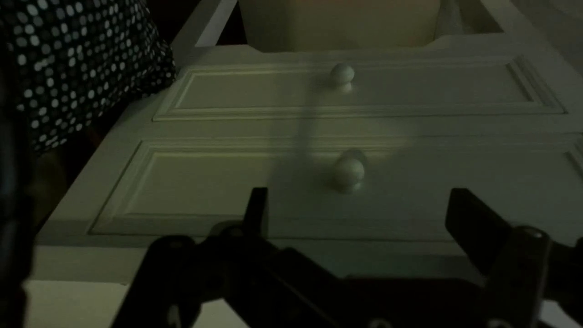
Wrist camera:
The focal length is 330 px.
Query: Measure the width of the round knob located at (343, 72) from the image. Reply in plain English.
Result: The physical width of the round knob located at (343, 72) comes out to 1.9 centimetres.
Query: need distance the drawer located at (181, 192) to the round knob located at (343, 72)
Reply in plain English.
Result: The actual distance between the drawer located at (181, 192) and the round knob located at (343, 72) is close to 15.1 centimetres.
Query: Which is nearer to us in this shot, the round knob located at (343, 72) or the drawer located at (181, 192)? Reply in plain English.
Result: Of the drawer located at (181, 192) and the round knob located at (343, 72), the one nearer the lens is the drawer.
